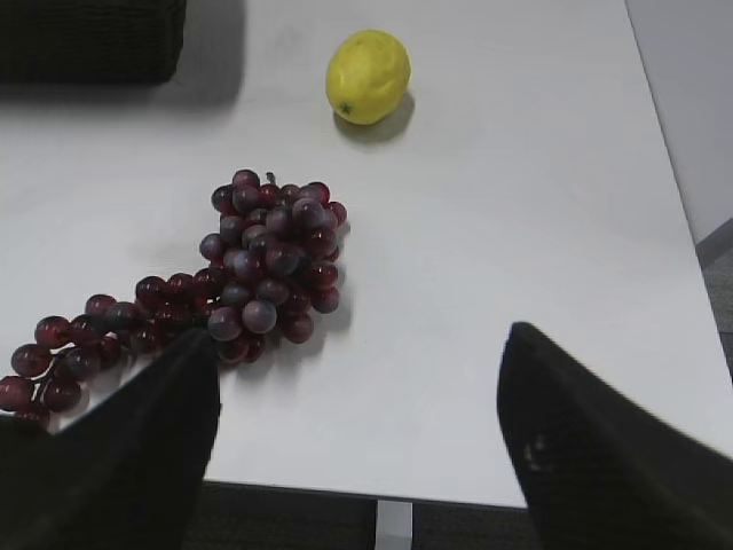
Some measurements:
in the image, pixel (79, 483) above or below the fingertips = below
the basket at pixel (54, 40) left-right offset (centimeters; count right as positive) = -20.9
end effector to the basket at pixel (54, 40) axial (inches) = 12.9
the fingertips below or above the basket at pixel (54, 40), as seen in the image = below
